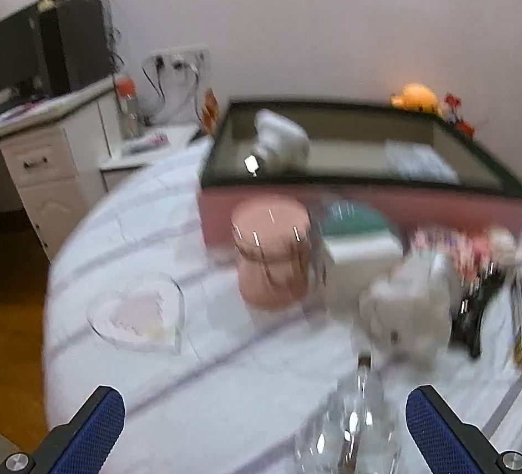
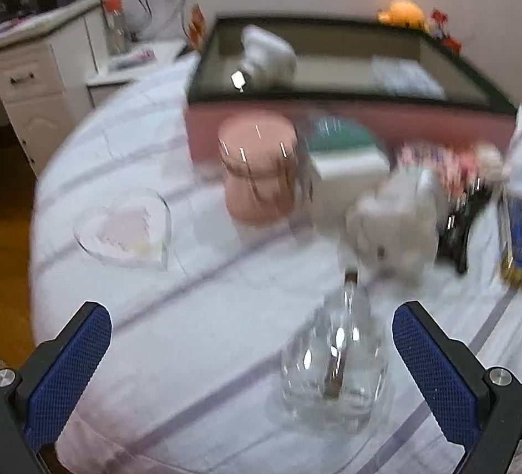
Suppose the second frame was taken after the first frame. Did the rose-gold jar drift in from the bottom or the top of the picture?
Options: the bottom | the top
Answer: the bottom
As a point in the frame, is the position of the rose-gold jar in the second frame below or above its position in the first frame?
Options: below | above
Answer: above
